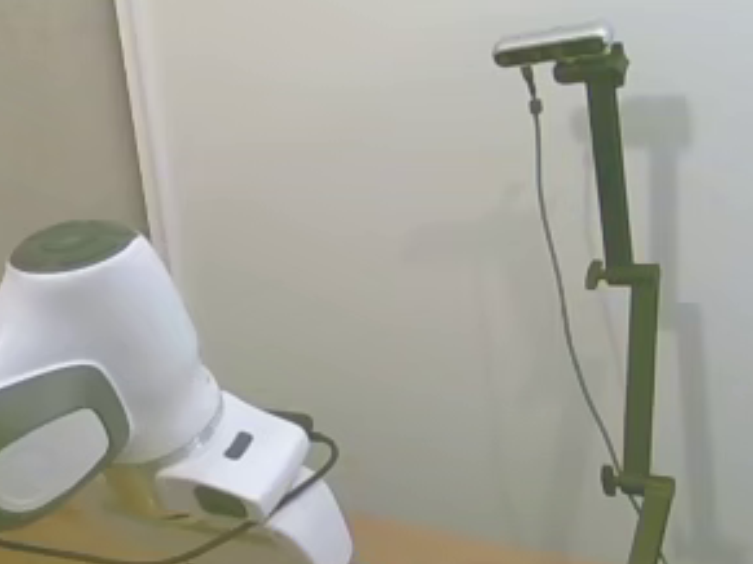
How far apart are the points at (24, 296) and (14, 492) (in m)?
0.103
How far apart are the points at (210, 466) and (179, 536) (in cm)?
10.1
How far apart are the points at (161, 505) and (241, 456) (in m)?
0.060
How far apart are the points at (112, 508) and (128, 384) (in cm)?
16.5
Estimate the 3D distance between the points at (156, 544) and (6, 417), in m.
0.216
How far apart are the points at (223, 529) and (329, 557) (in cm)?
7.0
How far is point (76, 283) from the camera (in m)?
0.526
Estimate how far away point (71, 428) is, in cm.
52.9
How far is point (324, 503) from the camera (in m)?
0.615
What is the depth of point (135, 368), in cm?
55.5
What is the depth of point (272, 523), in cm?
59.4
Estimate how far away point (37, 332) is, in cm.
52.9
